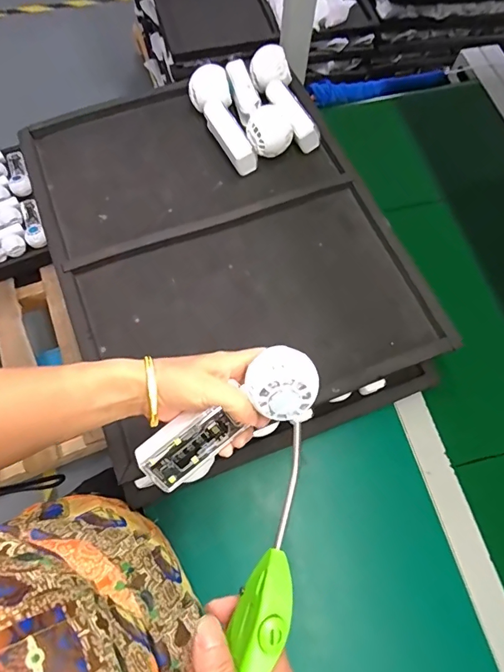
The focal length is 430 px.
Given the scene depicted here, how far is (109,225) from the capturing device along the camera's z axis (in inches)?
23.05

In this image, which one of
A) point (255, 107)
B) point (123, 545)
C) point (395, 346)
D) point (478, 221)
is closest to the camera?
point (123, 545)

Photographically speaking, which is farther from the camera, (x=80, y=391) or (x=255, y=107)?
(x=255, y=107)

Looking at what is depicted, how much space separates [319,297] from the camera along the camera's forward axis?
547 millimetres

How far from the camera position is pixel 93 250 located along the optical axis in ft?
1.837

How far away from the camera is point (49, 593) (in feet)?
0.634

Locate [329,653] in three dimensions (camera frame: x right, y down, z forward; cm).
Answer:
(8.8, 36.0, 49.3)

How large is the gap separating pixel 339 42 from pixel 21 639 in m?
1.380

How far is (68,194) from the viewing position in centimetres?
59.9

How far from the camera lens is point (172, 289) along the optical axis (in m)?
0.550

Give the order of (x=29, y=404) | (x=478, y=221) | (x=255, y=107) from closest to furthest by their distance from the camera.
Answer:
(x=29, y=404) → (x=255, y=107) → (x=478, y=221)

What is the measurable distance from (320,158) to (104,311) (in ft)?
1.247

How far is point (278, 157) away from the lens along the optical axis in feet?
2.071

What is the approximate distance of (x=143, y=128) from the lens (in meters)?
0.665

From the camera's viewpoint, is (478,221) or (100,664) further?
(478,221)

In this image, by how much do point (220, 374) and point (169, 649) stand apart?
0.758 ft

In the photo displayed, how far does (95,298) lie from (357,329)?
12.73 inches

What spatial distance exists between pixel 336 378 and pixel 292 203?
0.260 m

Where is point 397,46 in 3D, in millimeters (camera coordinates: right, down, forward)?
(428, -853, 1279)

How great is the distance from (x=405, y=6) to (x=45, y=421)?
1.426 m

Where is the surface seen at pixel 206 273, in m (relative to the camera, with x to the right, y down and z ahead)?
(-0.058, -0.081, 0.560)

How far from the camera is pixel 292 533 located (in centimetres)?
53.5

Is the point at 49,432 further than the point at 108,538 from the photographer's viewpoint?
No
